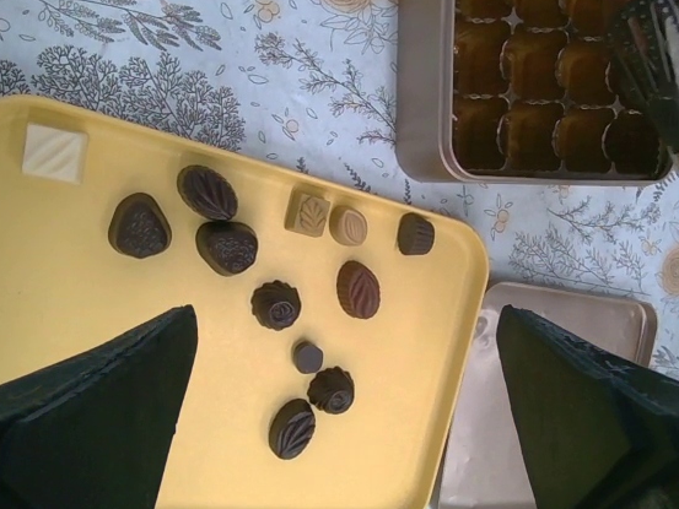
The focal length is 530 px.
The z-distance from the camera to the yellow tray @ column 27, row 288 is 0.263 m.
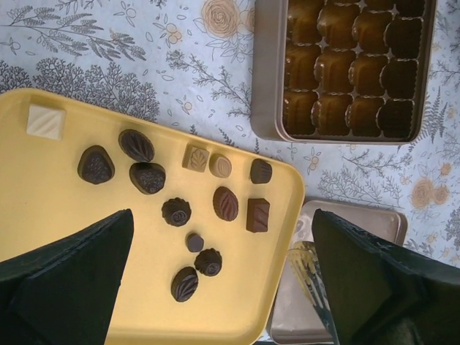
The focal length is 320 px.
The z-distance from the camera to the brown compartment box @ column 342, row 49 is 0.311 m.
